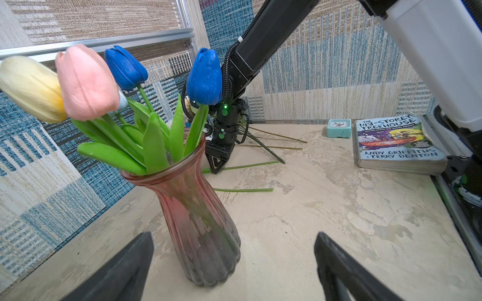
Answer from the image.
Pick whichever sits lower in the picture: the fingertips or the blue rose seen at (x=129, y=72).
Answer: the fingertips
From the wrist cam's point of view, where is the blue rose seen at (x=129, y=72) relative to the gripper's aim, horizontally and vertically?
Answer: left 10.7 centimetres, up 7.2 centimetres
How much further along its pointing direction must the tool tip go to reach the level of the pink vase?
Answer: 8.9 centimetres
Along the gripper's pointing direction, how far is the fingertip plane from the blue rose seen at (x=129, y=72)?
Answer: 13.5 centimetres
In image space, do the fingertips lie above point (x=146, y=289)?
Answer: yes
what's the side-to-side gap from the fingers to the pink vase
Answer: left 3.5 centimetres
